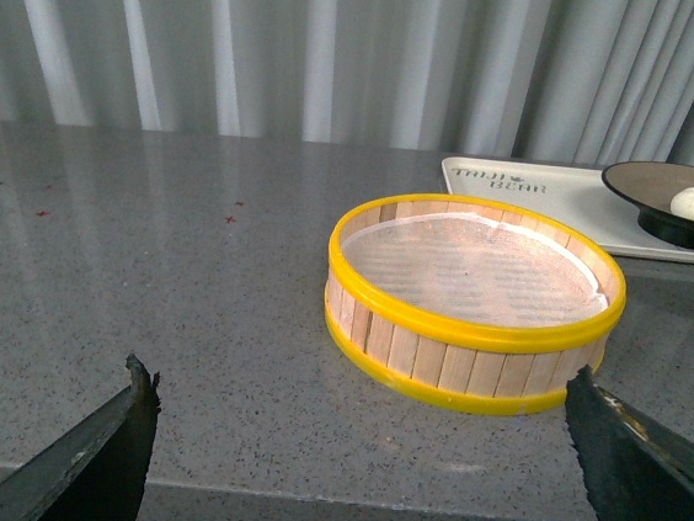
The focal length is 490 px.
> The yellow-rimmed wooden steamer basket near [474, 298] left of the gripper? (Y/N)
N
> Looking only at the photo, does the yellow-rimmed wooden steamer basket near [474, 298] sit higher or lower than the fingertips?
In the photo, the yellow-rimmed wooden steamer basket near [474, 298] appears higher than the fingertips.
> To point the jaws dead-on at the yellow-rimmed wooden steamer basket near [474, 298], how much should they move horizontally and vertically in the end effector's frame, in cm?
Shift 12.0cm to the right and 13.0cm down.
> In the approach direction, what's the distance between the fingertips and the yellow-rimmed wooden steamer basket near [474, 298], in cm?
It's 25.7cm.
